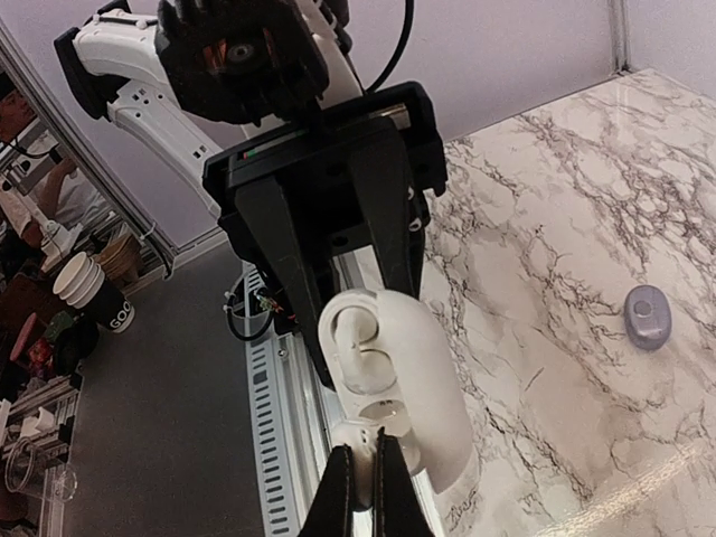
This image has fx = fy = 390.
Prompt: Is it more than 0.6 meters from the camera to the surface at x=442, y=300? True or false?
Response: False.

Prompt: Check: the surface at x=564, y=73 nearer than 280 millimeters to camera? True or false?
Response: False.

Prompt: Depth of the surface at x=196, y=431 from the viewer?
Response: 41.2 centimeters.

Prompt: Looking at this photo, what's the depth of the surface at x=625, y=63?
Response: 60.0 centimeters.

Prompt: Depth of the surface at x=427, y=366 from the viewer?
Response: 10.0 centimeters.

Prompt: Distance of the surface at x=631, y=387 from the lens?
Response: 26.5 centimeters.

